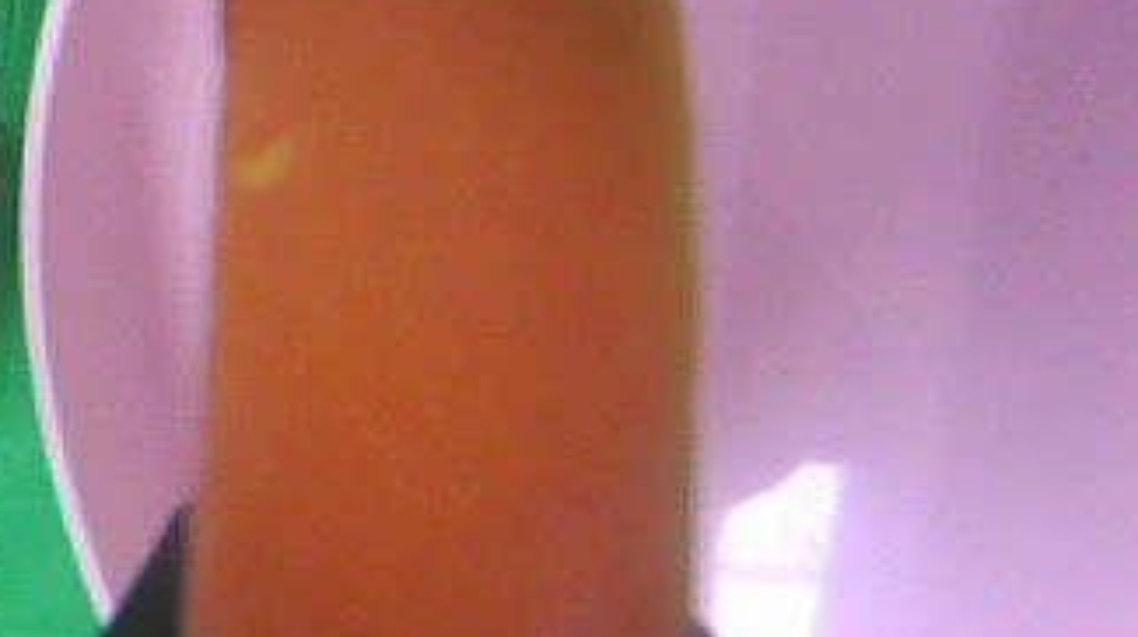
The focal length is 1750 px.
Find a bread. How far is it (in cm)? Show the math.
Location: (432, 610)
Edges: (208, 419), (687, 436)
Span in pixels = sqrt((687 - 208)**2 + (436 - 419)**2) = 479 px
True span ~ 1.9 cm
Distance = focal length * true span / span in pixels = 1750 * 1.9 / 479 = 6.9 cm
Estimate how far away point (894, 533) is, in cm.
19.9
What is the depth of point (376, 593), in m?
0.065
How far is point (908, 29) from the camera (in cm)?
19.4
